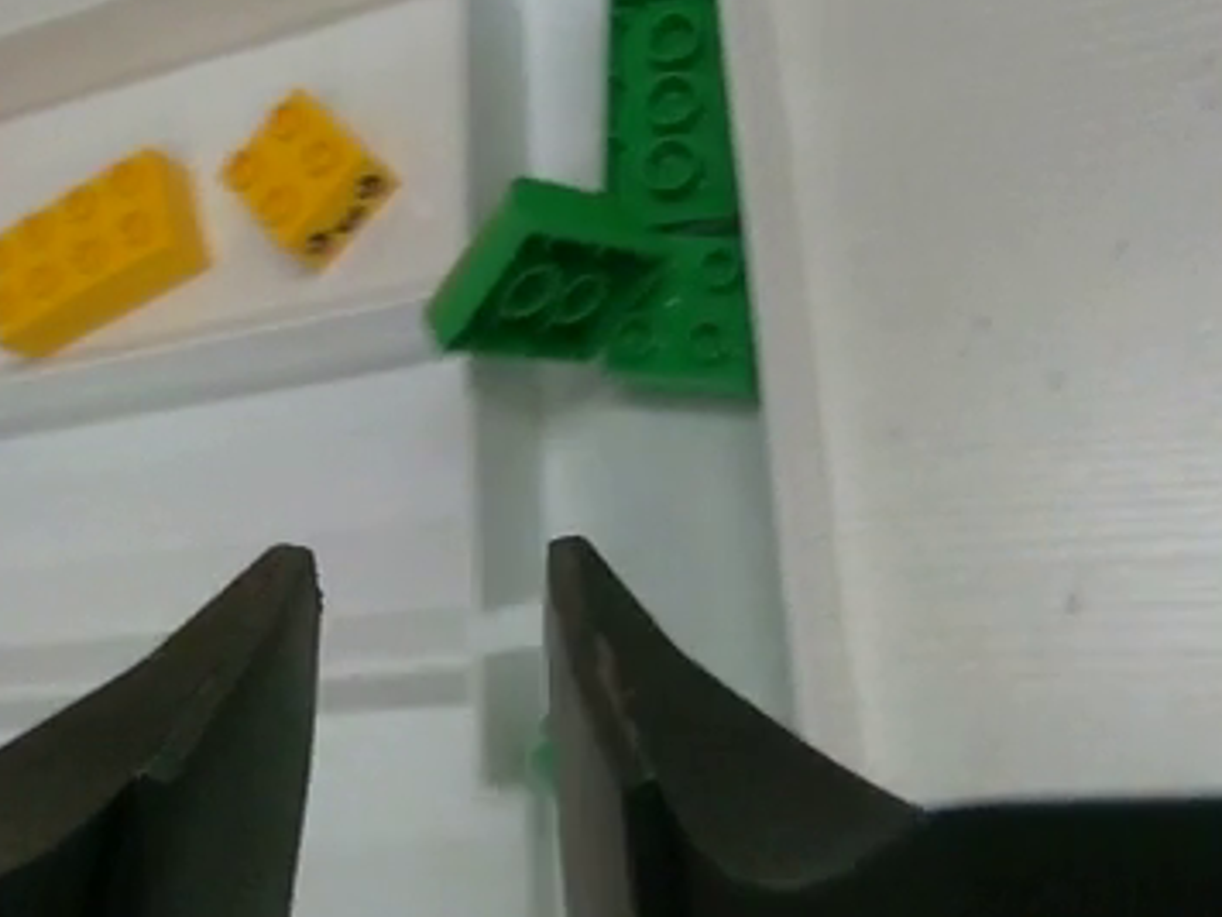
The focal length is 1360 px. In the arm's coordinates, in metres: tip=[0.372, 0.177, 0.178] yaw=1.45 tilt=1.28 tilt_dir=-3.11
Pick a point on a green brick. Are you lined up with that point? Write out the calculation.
Green brick: at (557, 262)
Spot straight below the gripper: (776, 726)
Offset right in the picture: about -0.022 m
Offset up in the picture: about 0.085 m
Picture right, in the arm's axes = (cos(yaw), sin(yaw)) = (cos(1.45), sin(1.45)) = (0.121, 0.993)
Picture up, in the arm's axes = (-sin(yaw), cos(yaw)) = (-0.993, 0.121)
Move = offset right * picture right + offset up * picture up = -0.022 * (0.121, 0.993) + 0.085 * (-0.993, 0.121) = (-0.087, -0.012) m
New position = tip + move = (0.372, 0.177) + (-0.087, -0.012) = (0.285, 0.165) m
Length of the move = sqrt((-0.087)^2 + (-0.012)^2) = 0.088 m
Lined up (within 0.02 m)? 0.088 >= 0.02, so no
